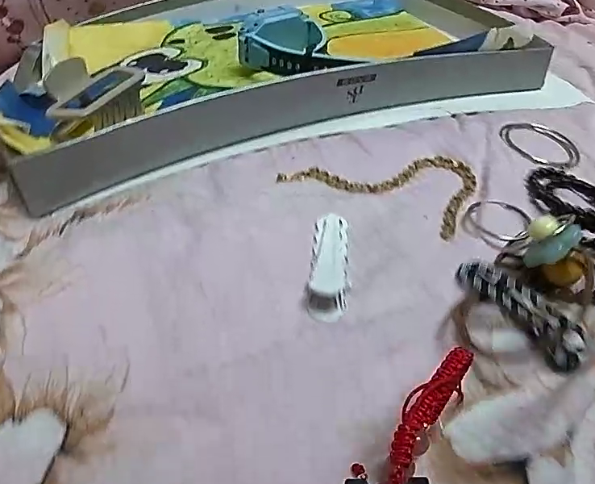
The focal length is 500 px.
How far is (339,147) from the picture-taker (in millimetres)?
256

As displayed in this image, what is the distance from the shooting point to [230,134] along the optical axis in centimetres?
25.5

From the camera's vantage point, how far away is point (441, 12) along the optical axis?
41.5cm

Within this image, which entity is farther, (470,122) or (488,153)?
(470,122)

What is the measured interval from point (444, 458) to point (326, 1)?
18.34 inches

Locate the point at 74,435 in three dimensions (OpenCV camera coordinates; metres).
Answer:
(-0.069, 0.052, 0.129)

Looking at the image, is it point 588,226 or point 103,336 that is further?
point 588,226

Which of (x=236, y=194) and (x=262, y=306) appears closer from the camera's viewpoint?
(x=262, y=306)

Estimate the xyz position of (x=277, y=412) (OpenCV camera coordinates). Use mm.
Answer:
(-6, 47, 134)

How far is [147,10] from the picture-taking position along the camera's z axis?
1.359 ft

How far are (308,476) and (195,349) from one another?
0.187 feet

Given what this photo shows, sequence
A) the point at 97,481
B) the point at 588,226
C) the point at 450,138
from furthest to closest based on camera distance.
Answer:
the point at 450,138
the point at 588,226
the point at 97,481

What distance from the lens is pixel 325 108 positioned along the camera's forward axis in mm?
270

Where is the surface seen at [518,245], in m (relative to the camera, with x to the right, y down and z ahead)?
(0.085, -0.001, 0.180)

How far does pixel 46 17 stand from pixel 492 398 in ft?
1.64

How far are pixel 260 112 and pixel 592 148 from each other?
0.634 feet

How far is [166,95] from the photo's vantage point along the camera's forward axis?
32.1 cm

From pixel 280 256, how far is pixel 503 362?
90mm

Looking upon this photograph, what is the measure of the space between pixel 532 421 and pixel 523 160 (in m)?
0.17

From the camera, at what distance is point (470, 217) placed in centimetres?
20.7

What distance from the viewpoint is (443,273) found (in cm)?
18.0

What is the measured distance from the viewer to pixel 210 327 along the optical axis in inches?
6.34

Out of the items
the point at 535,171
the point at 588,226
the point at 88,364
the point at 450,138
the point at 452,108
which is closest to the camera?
the point at 88,364
